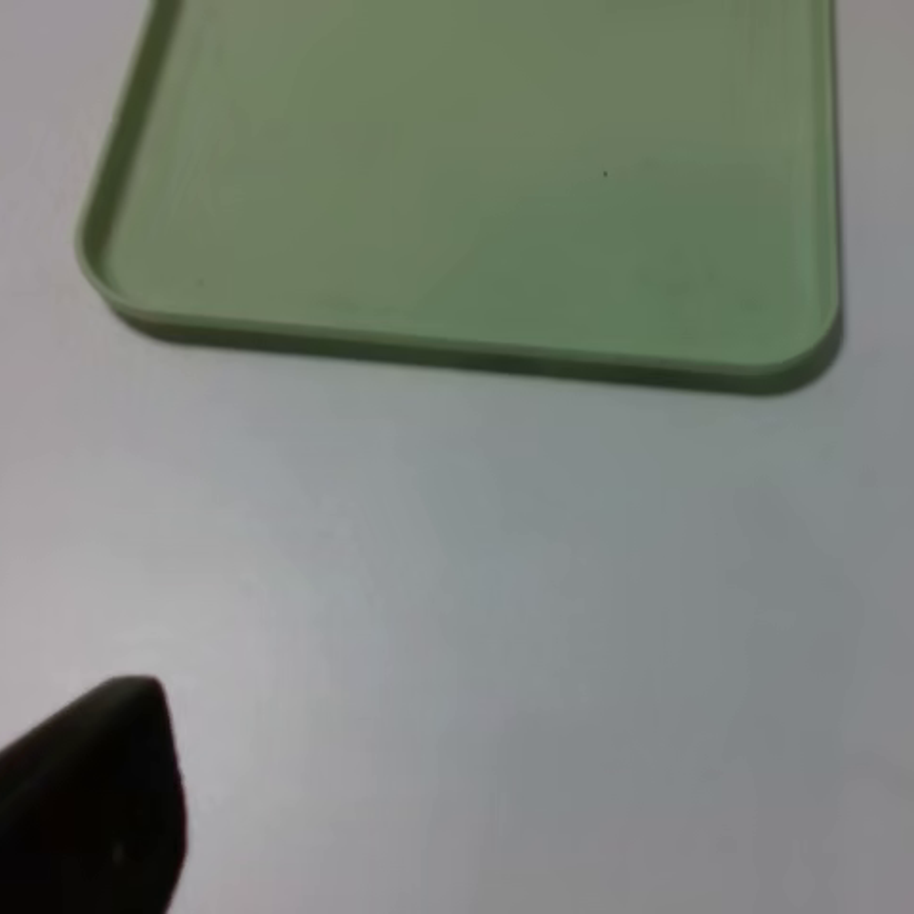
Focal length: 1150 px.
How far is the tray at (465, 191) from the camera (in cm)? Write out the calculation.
True size ≈ 27.3 cm
Edge pixels: (92, 197), (838, 197)
Apparent size = 838 - 92 = 746 px
Depth = focal length · true size / apparent size = 1150 · 27.3 / 746 = 42.1 cm
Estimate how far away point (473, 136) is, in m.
0.450
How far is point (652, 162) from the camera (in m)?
0.451
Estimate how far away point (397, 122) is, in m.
0.451
